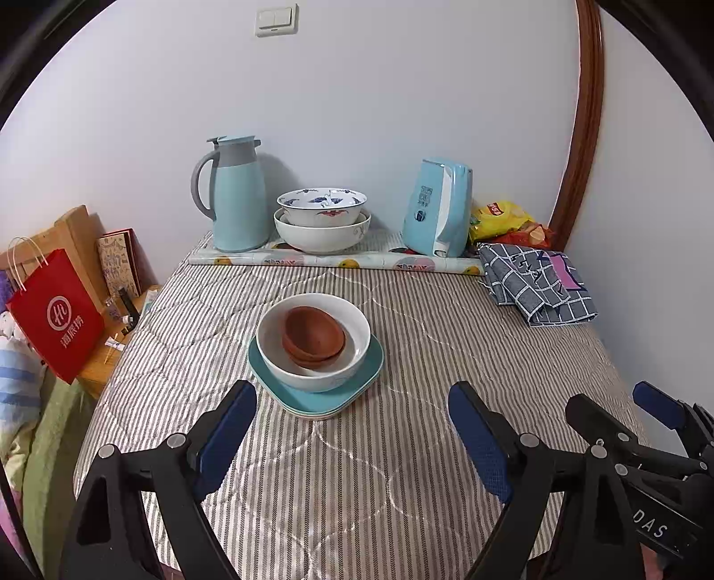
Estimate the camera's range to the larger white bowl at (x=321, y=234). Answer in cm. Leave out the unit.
45.9
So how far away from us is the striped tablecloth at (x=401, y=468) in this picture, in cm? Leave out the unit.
24.8
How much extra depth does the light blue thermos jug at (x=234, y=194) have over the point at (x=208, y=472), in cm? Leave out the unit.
39.0
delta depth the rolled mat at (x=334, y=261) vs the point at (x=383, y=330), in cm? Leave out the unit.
10.0
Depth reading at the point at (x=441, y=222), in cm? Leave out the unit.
48.5
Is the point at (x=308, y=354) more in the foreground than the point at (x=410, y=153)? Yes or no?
Yes.
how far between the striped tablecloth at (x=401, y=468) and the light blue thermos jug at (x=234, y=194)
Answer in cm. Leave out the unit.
51.8
